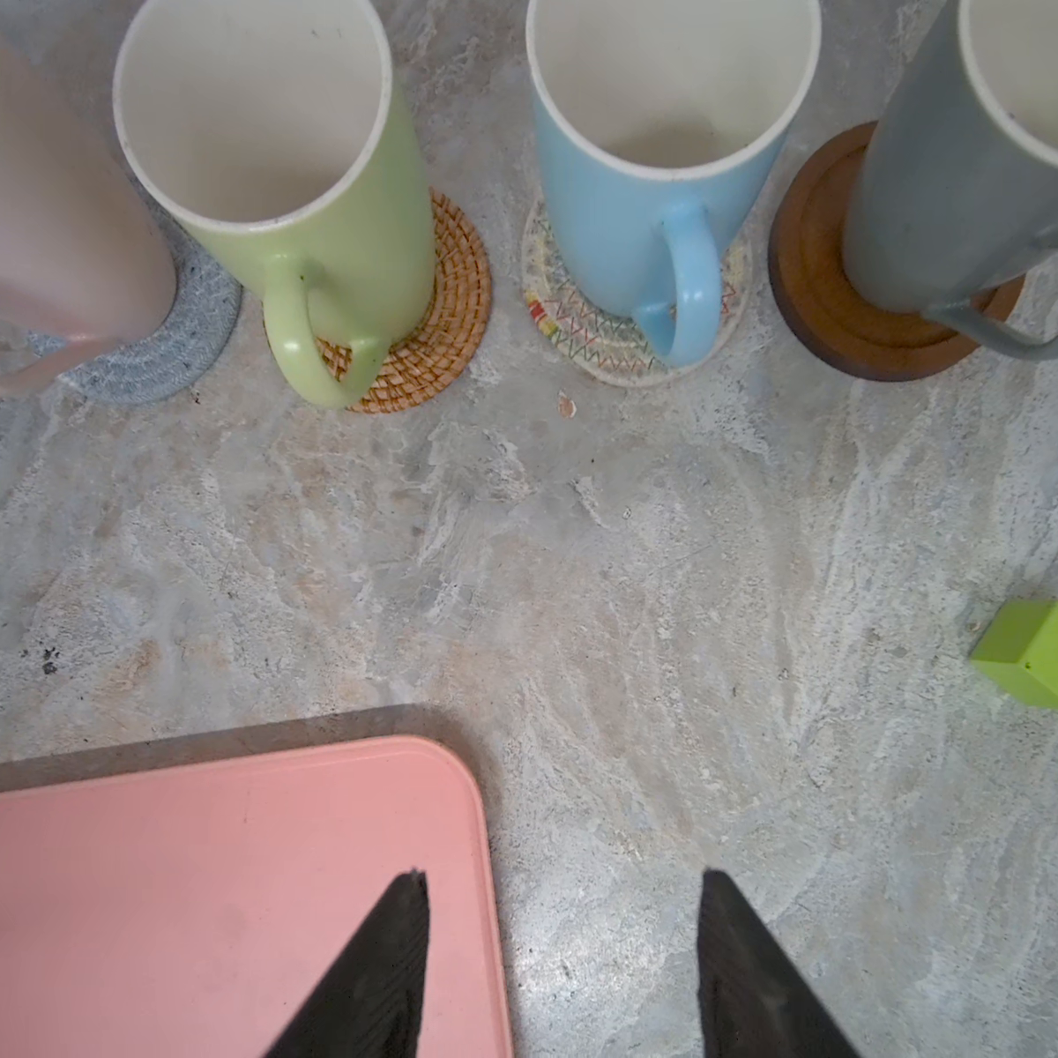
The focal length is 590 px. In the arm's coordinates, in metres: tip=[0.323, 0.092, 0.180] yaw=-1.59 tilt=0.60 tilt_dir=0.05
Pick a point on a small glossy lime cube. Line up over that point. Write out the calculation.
Small glossy lime cube: at (1049, 656)
Spot straight below the gripper: (574, 738)
Error right in the image ≈ 0.184 m
Error up in the image ≈ 0.036 m
Image right, in the arm's axes = (cos(yaw), sin(yaw)) = (cos(-1.59), sin(-1.59)) = (-0.019, -1.000)
Image up, in the arm's axes = (-sin(yaw), cos(yaw)) = (1.000, -0.019)
Move = error right × image right + error up × image up = 0.184 × (-0.019, -1.000) + 0.036 × (1.000, -0.019) = (0.033, -0.185) m
Target = tip + move = (0.323, 0.092) + (0.033, -0.185) = (0.356, -0.093) m
Length of the move = √(0.033² + (-0.185)²) = 0.188 m
Lined up before moving (within 0.02 m)? 0.188 ≥ 0.02, so no
